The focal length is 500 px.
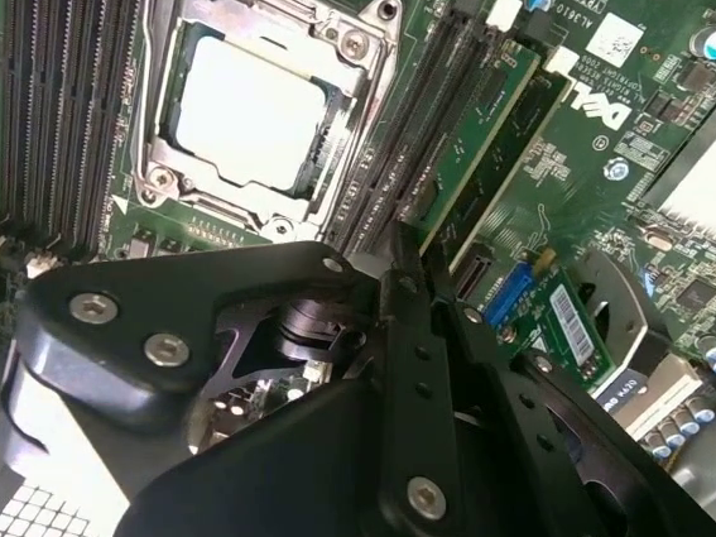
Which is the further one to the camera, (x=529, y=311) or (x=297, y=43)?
(x=529, y=311)

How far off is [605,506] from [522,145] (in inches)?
3.79

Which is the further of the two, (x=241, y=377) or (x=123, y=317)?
(x=241, y=377)

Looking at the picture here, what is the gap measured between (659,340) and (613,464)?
0.145 feet

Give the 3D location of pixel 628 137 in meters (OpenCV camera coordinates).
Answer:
(0.091, -0.044, 0.165)

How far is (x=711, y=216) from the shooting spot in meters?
0.166

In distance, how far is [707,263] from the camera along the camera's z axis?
0.608 ft

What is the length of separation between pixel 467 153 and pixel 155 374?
0.120m

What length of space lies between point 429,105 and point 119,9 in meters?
0.102

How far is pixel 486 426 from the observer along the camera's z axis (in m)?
0.094

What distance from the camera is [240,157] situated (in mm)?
175

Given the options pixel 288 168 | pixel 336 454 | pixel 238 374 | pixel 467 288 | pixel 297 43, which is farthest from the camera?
pixel 467 288

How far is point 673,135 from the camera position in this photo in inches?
6.41

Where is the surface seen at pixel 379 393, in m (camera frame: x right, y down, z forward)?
(0.004, 0.021, 0.084)

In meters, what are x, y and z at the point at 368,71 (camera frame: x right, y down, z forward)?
(0.003, -0.062, 0.159)

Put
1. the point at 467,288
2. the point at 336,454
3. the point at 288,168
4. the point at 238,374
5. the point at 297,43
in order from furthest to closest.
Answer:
1. the point at 467,288
2. the point at 288,168
3. the point at 297,43
4. the point at 238,374
5. the point at 336,454

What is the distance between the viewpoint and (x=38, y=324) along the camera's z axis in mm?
70

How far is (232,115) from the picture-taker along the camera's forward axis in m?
0.167

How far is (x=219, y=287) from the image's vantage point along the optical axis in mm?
93

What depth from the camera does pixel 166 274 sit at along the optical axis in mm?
89

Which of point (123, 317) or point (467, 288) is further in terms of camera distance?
point (467, 288)

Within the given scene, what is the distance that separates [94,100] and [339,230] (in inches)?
3.78

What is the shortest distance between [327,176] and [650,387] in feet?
0.532
